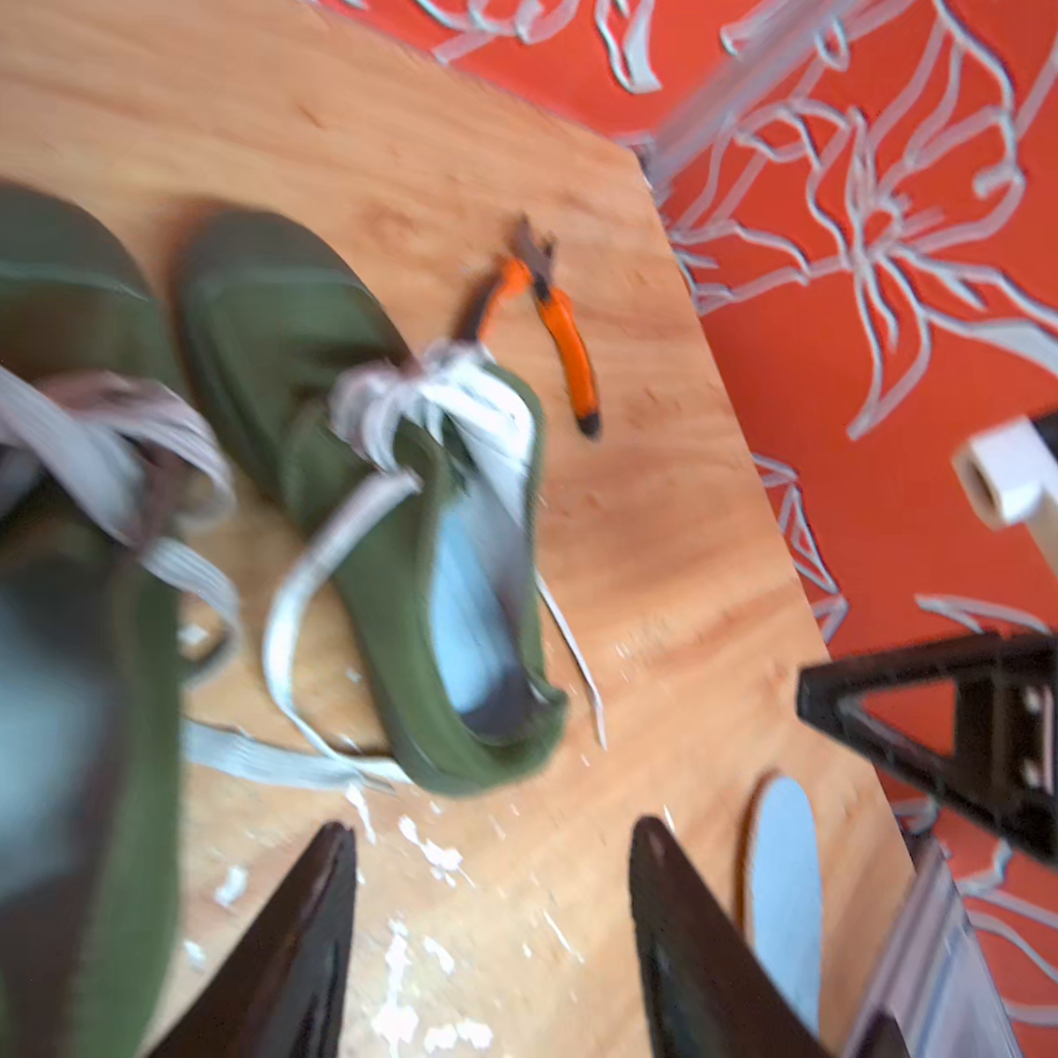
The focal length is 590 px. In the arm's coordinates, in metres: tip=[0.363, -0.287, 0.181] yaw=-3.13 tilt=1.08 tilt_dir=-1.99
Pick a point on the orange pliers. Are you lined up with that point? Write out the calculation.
Orange pliers: pixel (523, 273)
Spot straight below the gripper: (206, 837)
Offset right in the image ≈ 0.134 m
Offset up in the image ≈ 0.319 m
Image right, in the arm's axes = (cos(yaw), sin(yaw)) = (cos(-3.13), sin(-3.13)) = (-1.000, -0.012)
Image up, in the arm's axes = (-sin(yaw), cos(yaw)) = (0.012, -1.000)
Move = offset right × image right + offset up × image up = 0.134 × (-1.000, -0.012) + 0.319 × (0.012, -1.000) = (-0.130, -0.321) m
Target = tip + move = (0.363, -0.287) + (-0.130, -0.321) = (0.233, -0.608) m
Length of the move = √((-0.130)² + (-0.321)²) = 0.346 m
Lined up (within 0.02 m)? 0.346 ≥ 0.02, so no
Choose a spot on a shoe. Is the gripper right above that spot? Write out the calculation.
Shoe: pixel (394, 450)
Spot straight below the gripper: (206, 837)
Offset right in the image ≈ 0.024 m
Offset up in the image ≈ 0.125 m
Image right, in the arm's axes = (cos(yaw), sin(yaw)) = (cos(-3.13), sin(-3.13)) = (-1.000, -0.012)
Image up, in the arm's axes = (-sin(yaw), cos(yaw)) = (0.012, -1.000)
Move = offset right × image right + offset up × image up = 0.024 × (-1.000, -0.012) + 0.125 × (0.012, -1.000) = (-0.022, -0.125) m
Target = tip + move = (0.363, -0.287) + (-0.022, -0.125) = (0.341, -0.412) m
Length of the move = √((-0.022)² + (-0.125)²) = 0.127 m
Lined up (within 0.02 m)? 0.127 ≥ 0.02, so no
